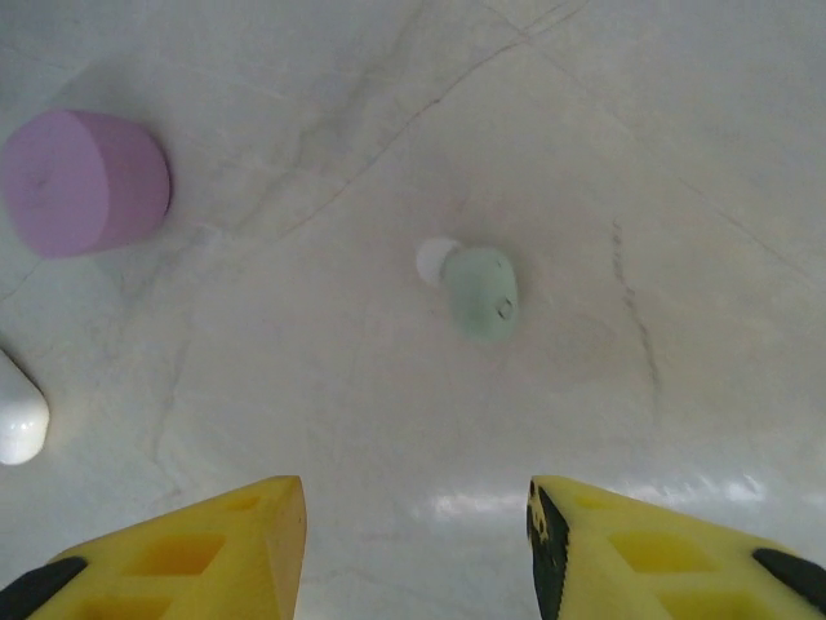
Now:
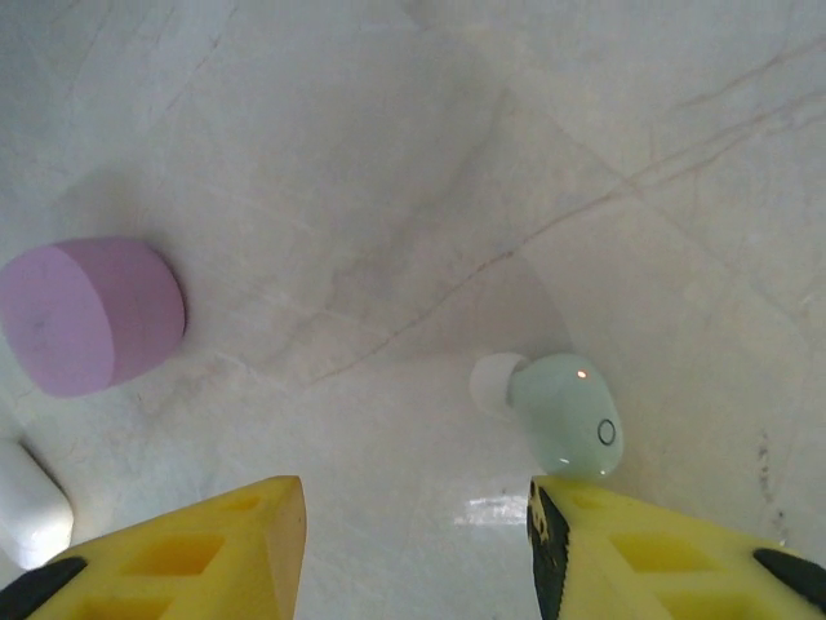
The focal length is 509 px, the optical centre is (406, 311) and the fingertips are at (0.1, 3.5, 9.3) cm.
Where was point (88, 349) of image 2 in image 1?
[86, 200]
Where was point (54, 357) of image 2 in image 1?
[52, 212]
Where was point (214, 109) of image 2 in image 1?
out of view
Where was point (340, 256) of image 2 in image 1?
[305, 118]
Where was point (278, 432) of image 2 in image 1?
[248, 288]
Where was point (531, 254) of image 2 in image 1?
[453, 99]
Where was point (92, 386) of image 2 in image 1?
[82, 243]
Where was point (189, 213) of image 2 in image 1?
[179, 95]
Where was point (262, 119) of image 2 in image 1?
[246, 3]
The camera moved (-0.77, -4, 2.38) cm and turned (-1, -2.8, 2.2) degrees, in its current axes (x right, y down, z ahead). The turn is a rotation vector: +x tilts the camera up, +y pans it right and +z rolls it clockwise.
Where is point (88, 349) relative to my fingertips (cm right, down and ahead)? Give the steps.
Match in image 1: (86, 200)
Lens distortion: small
Without the rotation = (86, 200) rotated by (1, 2.8, -2.2) degrees = (115, 206)
Parallax in y = 206 - 349 = -143 px
Pixels from centre = 206 - 311 = -105 px
Depth = (focal length × move down - pixels from centre × move ahead) / parallax = (509 × (-4) - (-105) × 2.38) / (-143) = (-2036 - (-249.9)) / (-143) = -1786.1 / (-143) = 12.5 cm
Right of the camera = (x - centre x) × depth / focal length = (88 - 406) × 12.5 / 509 = -7.8 cm
Down from the camera = (y - centre y) × depth / focal length = (349 - 311) × 12.5 / 509 = 0.9 cm
From the fingertips = (right, down, depth) - fingertips = (-7.8, 0.9, 12.5) - (0.1, 3.5, 9.3) = (-7.9, -2.6, 3.2) cm
Would the fingertips close on that exact spot? no
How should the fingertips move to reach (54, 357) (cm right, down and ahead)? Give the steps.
Match in image 1: (52, 212)
Lens distortion: small
Without the rotation = (52, 212) rotated by (1, 2.8, -2.2) degrees = (83, 219)
Parallax in y = 219 - 357 = -138 px
Pixels from centre = 219 - 311 = -92 px
Depth = (focal length × move down - pixels from centre × move ahead) / parallax = (509 × (-4) - (-92) × 2.38) / (-138) = (-2036 - (-218.96)) / (-138) = -1817.04 / (-138) = 13.2 cm
Right of the camera ≈ -9.3 cm
Down from the camera ≈ 1.2 cm
From the fingertips = (right, down, depth) - fingertips = (-9.3, 1.2, 13.2) - (0.1, 3.5, 9.3) = (-9.4, -2.3, 3.9) cm
Would the fingertips close on that exact spot? no
